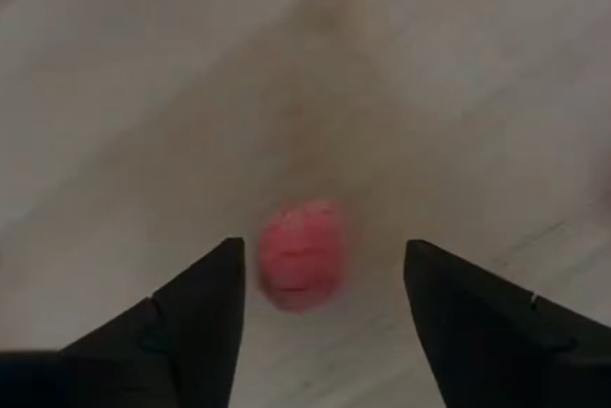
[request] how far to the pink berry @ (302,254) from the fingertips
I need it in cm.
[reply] 0.6
